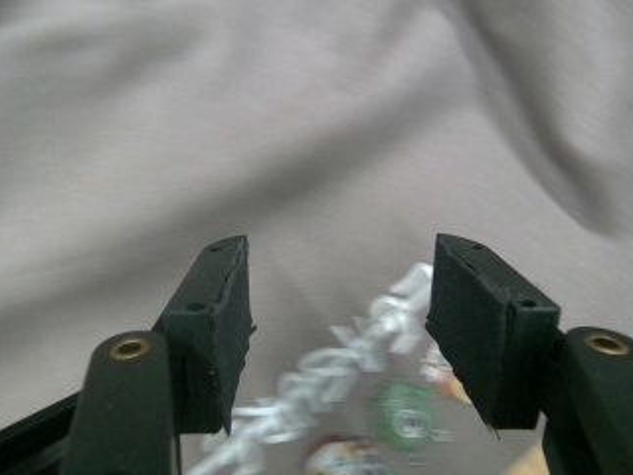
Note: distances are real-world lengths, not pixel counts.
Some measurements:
1. distance pixel column 273, row 32 and pixel column 422, row 86
about 2.5 inches
2. Estimate the true distance between pixel column 321, row 272 and pixel column 262, row 119.
about 2.5 inches
3. how far is it pixel column 18, row 82 to pixel column 501, row 34
about 7.6 inches
4. Where along the depth axis is pixel column 273, row 32, counting from the camera?
about 6.8 inches
5. Need depth of pixel column 262, row 119 from the camera.
about 6.3 inches
6. i need the depth for pixel column 422, row 86
about 6.6 inches
7. Tell me if pixel column 501, row 34 is beyond 9.9 inches from the camera.
no
